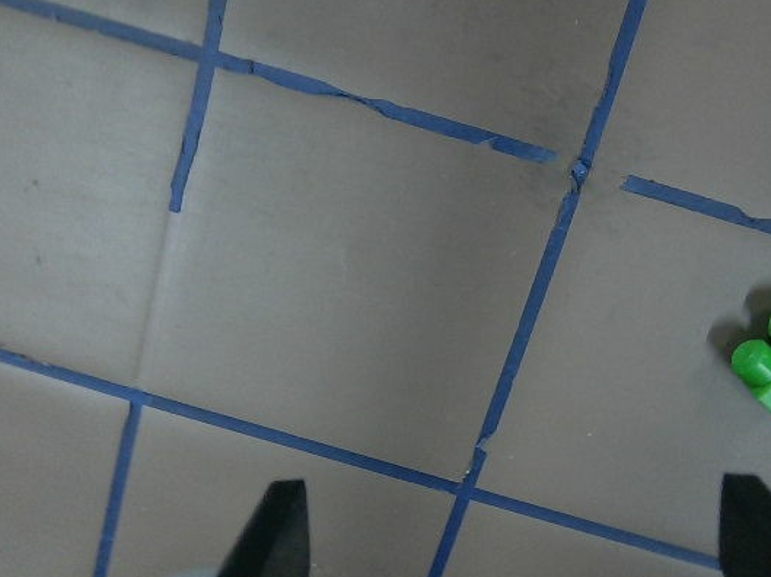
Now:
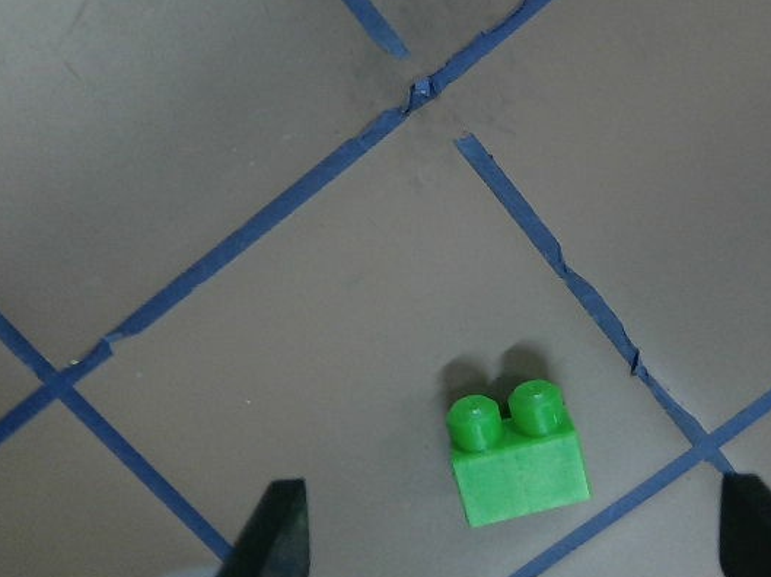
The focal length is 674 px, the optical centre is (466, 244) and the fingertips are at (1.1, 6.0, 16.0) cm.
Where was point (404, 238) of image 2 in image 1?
[626, 269]
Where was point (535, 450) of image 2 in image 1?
out of view
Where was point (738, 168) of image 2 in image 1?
out of view
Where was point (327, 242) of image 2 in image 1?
[577, 303]
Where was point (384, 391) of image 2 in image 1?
[676, 376]
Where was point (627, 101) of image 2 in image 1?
[724, 82]
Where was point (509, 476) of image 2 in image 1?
out of view
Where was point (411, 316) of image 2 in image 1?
[664, 316]
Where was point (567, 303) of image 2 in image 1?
[769, 242]
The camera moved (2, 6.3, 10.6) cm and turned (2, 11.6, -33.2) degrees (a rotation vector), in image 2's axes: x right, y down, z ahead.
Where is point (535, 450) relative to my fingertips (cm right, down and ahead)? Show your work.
Match in image 1: out of view, so can't triangulate
Depth by eye ≈ 32.3 cm
Right of the camera = (x - centre x) * depth / focal length = (535 - 466) * 32.3 / 674 = 3.3 cm
Down from the camera = (y - centre y) * depth / focal length = (450 - 244) * 32.3 / 674 = 9.9 cm
From the fingertips = (right, down, depth) - fingertips = (3.3, 9.9, 32.3) - (1.1, 6.0, 16.0) = (2.2, 3.9, 16.3) cm
Between the fingers? no
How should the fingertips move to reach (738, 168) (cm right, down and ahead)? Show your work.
Match in image 1: out of view, so can't triangulate
Depth by eye ≈ 33.1 cm
Right of the camera = (x - centre x) * depth / focal length = (738 - 466) * 33.1 / 674 = 13.4 cm
Down from the camera = (y - centre y) * depth / focal length = (168 - 244) * 33.1 / 674 = -3.7 cm
From the fingertips = (right, down, depth) - fingertips = (13.4, -3.7, 33.1) - (1.1, 6.0, 16.0) = (12.3, -9.7, 17.1) cm
Between the fingers? no
